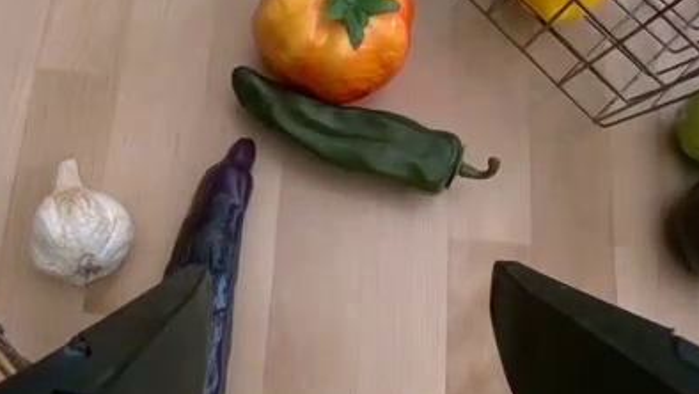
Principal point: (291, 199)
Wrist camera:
<question>How is the white garlic positioned relative to the gripper's fingertips? Answer with x, y, z in cm, where the camera axes are x forward, y right, z up.</question>
<answer>(15.1, -10.5, 0.6)</answer>
